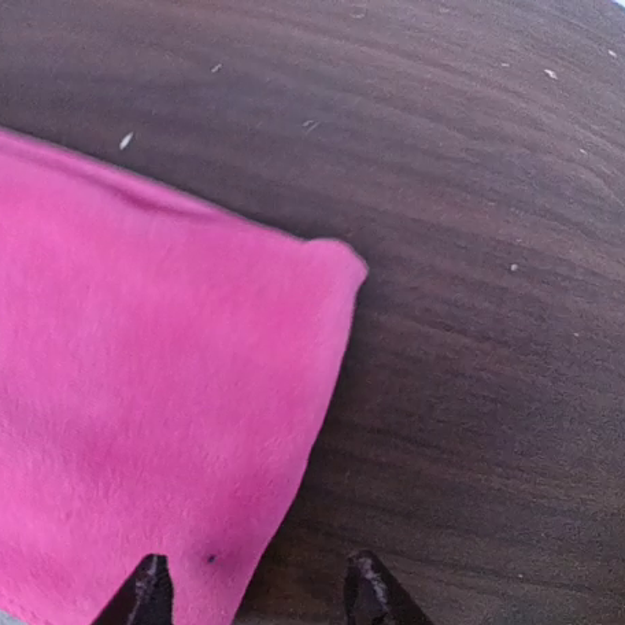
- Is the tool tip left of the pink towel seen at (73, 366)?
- No.
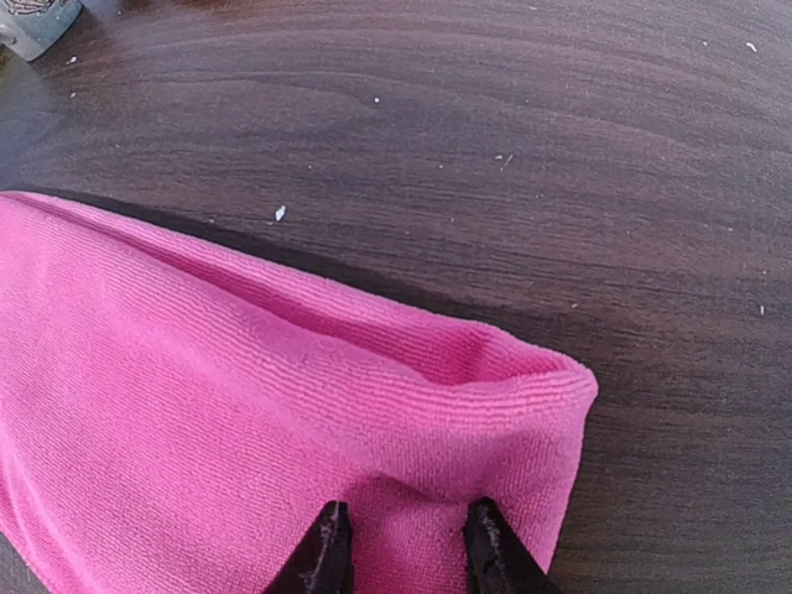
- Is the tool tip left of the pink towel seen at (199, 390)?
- No.
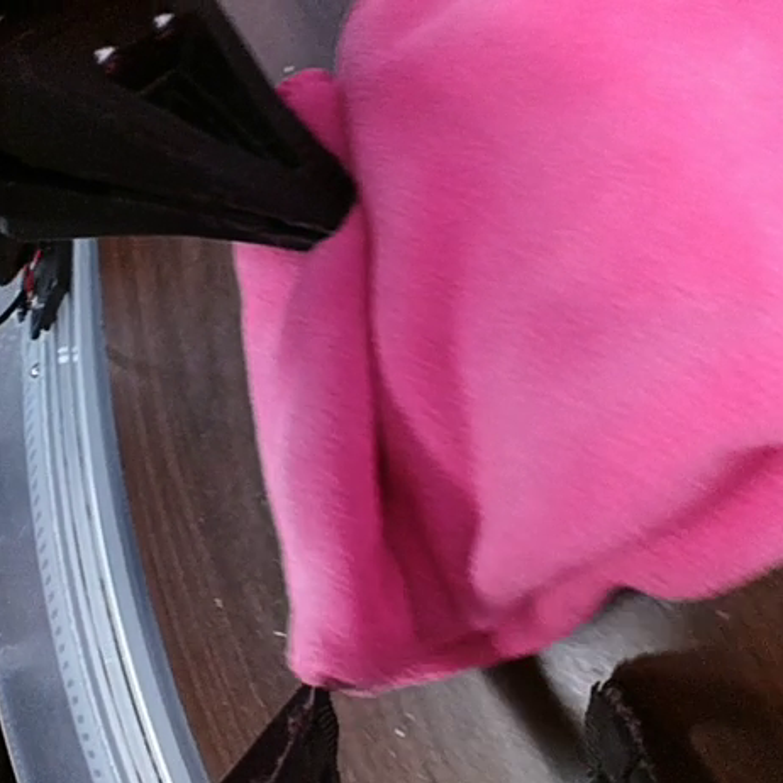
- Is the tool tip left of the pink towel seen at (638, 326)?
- Yes.
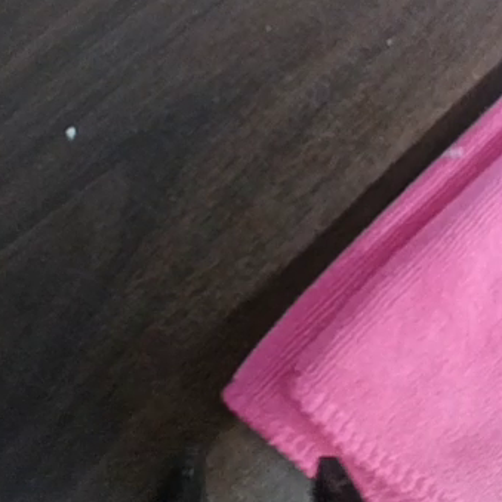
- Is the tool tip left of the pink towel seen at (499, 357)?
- Yes.
